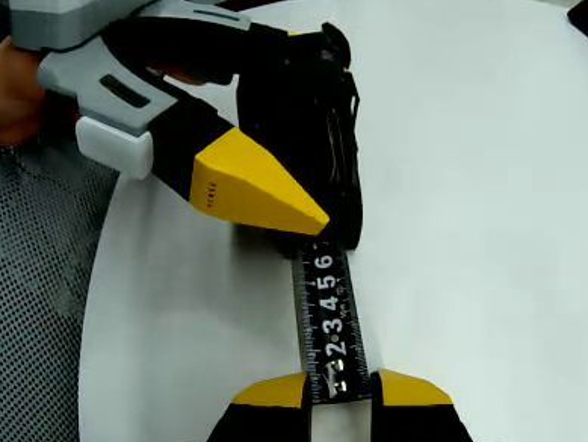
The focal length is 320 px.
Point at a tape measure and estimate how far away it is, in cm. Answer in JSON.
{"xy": [330, 335], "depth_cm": 11.4}
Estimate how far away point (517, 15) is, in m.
0.305
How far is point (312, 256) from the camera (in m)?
0.137
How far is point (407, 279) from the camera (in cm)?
14.8
